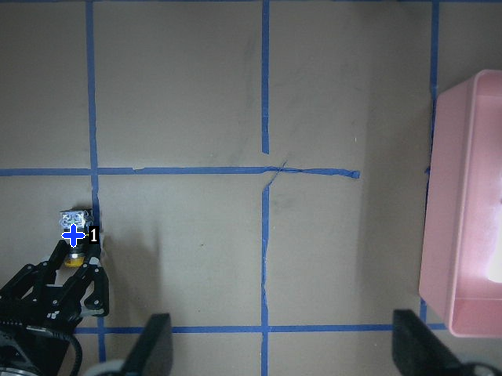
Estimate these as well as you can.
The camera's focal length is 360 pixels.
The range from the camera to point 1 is fifty centimetres.
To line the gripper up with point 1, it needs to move twenty-six centimetres to the left.
